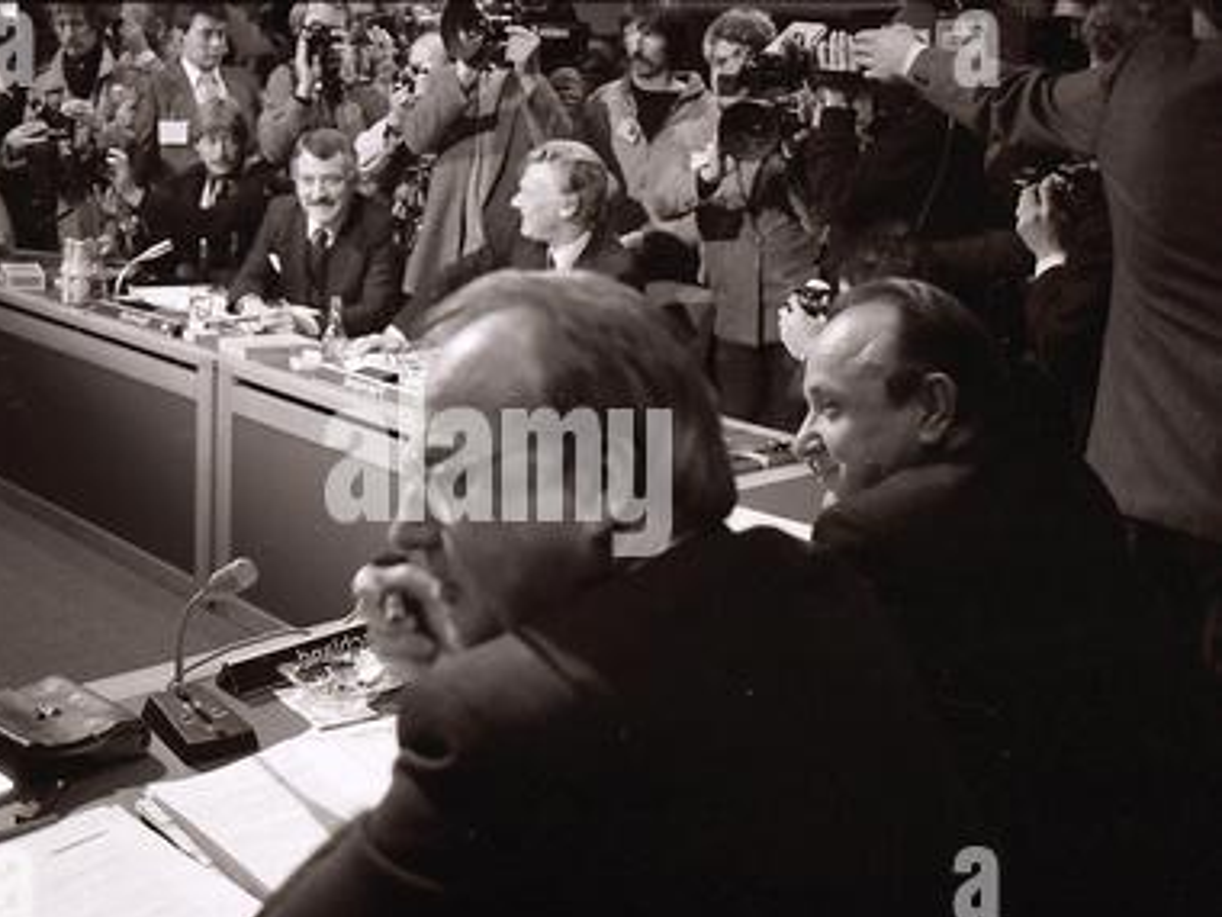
Q1. What is the depth value of the microphone on desk at x=200, y=703, in meters? Tell me briefly.
A1. 2.51 metres from the camera.

Q2. Check whether the width of the microphone on desk at x=200, y=703 is under 0.047 metres.
A2. nope

Q3. What's the camera's distance to the man wearing eyeglasses at x=615, y=683, in meters? Tell me briefly.
A3. It's roughly 1.71 metres from the lens.

